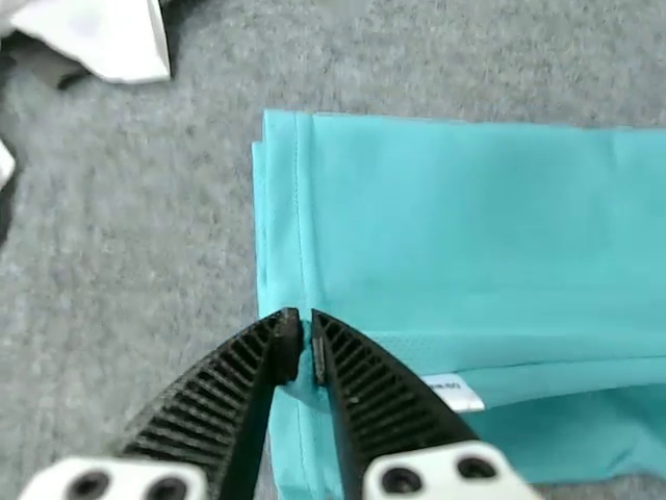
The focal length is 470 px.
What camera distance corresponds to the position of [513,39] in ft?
0.714

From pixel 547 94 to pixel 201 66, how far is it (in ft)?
0.510

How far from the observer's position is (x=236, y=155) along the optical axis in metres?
0.202

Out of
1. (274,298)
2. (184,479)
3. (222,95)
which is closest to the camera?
(184,479)

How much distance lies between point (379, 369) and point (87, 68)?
0.607ft

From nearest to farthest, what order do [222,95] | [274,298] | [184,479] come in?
[184,479] < [274,298] < [222,95]

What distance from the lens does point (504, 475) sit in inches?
2.80

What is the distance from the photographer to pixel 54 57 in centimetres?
20.3

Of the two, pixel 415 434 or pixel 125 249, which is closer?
pixel 415 434

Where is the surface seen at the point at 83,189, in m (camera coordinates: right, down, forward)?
(-0.099, -0.023, 0.198)

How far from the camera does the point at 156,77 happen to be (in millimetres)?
206

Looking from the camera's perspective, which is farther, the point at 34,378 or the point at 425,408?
the point at 34,378

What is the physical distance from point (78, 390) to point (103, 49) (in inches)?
5.52

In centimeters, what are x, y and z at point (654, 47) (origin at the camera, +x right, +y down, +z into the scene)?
(15.7, -9.2, 22.2)

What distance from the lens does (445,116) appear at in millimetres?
210

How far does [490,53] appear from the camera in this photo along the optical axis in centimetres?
21.6

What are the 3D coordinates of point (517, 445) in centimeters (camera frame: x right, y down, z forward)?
(7.0, 7.1, 16.8)

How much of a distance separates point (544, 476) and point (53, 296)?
19.8 cm

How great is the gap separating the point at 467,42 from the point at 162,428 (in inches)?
8.05

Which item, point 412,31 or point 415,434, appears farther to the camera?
point 412,31

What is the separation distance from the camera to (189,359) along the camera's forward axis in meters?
0.189

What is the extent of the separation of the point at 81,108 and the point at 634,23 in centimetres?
25.7

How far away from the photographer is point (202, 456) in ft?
0.256
